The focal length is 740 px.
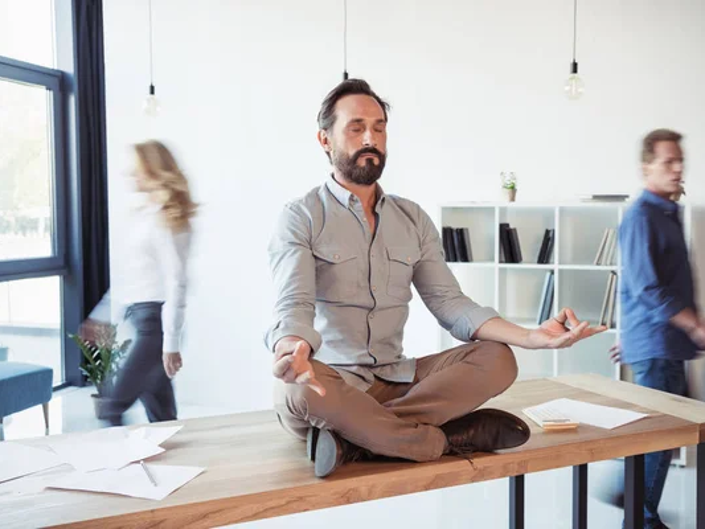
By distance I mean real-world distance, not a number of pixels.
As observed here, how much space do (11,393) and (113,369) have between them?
3.36ft

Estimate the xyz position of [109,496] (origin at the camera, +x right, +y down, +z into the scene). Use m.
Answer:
(-0.51, 0.48, 1.55)

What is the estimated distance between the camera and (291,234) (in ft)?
6.67

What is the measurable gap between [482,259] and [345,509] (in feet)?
6.28

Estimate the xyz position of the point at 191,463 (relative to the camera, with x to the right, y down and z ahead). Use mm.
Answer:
(-379, 468, 1746)

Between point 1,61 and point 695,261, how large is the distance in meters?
4.78

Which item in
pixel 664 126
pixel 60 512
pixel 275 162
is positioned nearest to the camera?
pixel 60 512

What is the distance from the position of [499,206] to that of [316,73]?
1.63m

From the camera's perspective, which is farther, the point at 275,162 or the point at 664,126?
the point at 275,162

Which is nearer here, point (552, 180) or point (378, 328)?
point (378, 328)

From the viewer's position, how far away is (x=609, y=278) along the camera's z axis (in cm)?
424

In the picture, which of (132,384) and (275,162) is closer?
(132,384)

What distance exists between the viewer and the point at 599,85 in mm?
4426

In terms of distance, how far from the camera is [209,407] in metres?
5.36

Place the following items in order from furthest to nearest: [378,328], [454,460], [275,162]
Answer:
[275,162] > [378,328] > [454,460]

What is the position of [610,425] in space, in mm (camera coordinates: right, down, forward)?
(701, 437, 2002)

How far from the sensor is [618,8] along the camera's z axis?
4.35m

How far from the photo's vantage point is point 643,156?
2907 mm

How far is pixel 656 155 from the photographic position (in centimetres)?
284

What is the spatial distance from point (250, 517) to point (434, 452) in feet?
1.52

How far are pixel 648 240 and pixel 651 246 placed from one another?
26 mm

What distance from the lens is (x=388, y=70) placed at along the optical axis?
16.2 ft

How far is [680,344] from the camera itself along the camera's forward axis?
272cm
